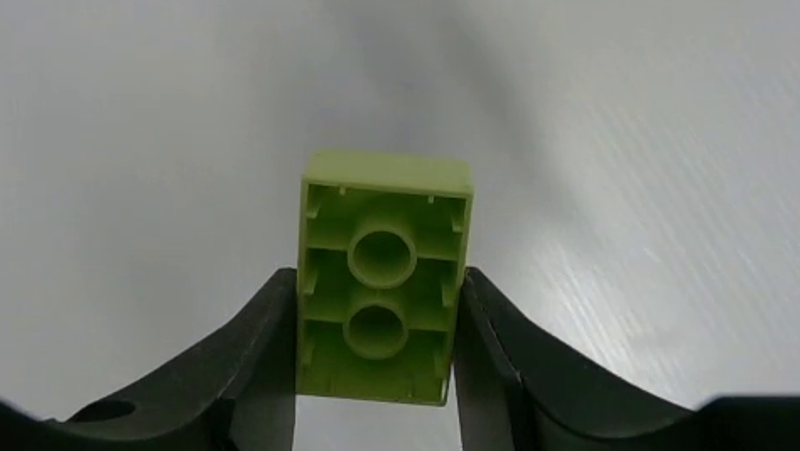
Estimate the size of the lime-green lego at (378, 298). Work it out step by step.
True size ≈ 4.9 cm
Edges: (370, 399), (390, 155)
Size in pixels = √((390 − 370)² + (399 − 155)²) = 245 px
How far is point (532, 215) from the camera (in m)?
0.263
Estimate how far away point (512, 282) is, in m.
0.267
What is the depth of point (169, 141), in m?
0.280
